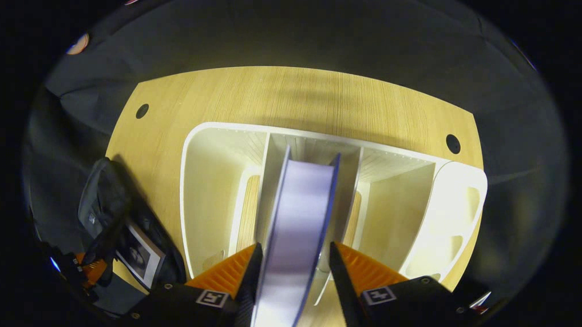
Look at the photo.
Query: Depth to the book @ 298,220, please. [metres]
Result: 0.092 m
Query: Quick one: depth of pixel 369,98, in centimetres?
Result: 35.4 cm
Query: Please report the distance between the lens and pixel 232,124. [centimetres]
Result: 15.3 cm
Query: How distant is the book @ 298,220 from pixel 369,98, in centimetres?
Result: 36.7 cm
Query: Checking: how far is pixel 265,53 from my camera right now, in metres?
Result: 0.322 m
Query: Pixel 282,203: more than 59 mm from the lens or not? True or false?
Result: True
